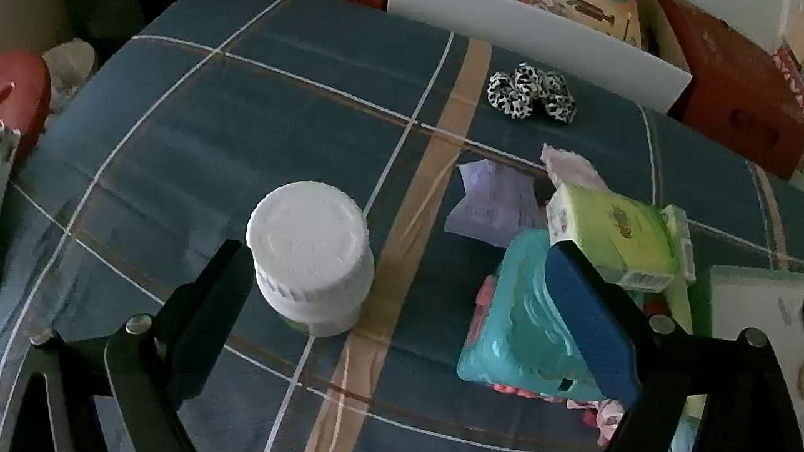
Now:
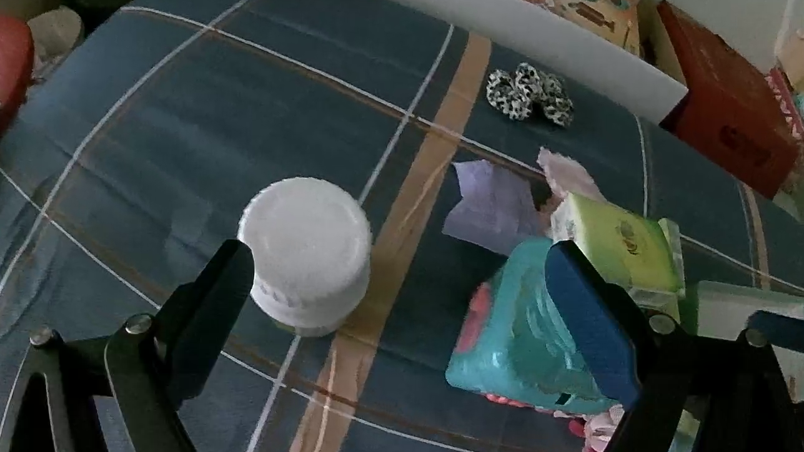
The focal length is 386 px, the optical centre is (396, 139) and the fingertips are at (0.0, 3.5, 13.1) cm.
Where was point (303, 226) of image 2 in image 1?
[303, 225]
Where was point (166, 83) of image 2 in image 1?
[178, 105]
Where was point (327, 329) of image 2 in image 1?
[337, 326]
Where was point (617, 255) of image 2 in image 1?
[609, 241]
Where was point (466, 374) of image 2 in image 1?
[473, 365]
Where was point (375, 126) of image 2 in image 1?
[379, 135]
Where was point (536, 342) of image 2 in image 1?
[534, 329]
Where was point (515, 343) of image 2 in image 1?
[513, 330]
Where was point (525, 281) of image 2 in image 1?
[522, 271]
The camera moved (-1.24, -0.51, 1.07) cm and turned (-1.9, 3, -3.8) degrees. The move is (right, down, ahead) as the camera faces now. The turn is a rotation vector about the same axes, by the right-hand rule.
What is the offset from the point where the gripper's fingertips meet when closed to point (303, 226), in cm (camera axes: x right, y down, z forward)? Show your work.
Match in image 1: (303, 225)
Lens distortion: small
Without the rotation = (303, 225) rotated by (1.9, -3, 3.8) degrees = (277, 206)
Parallax in x = 277 - 303 = -26 px
Pixels from centre = 277 - 396 = -119 px
Depth = (focal length * move right - pixels from centre * move ahead) / parallax = (386 * (-1.24) - (-119) * 1.07) / (-26) = (-478.64 - (-127.33)) / (-26) = -351.31 / (-26) = 13.5 cm
Right of the camera: about -3.4 cm
Down from the camera: about 3.2 cm
Offset = (right, down, depth) - fingertips = (-3.4, 3.2, 13.5) - (0.0, 3.5, 13.1) = (-3.4, -0.3, 0.4) cm
Between the fingers? maybe
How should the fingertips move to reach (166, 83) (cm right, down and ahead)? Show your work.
Match in image 1: (178, 105)
Lens distortion: too large to triangulate
Depth: about 26.9 cm
Right of the camera: about -18.6 cm
Down from the camera: about -4.6 cm
Offset = (right, down, depth) - fingertips = (-18.6, -4.6, 26.9) - (0.0, 3.5, 13.1) = (-18.6, -8.1, 13.8) cm
Between the fingers? no
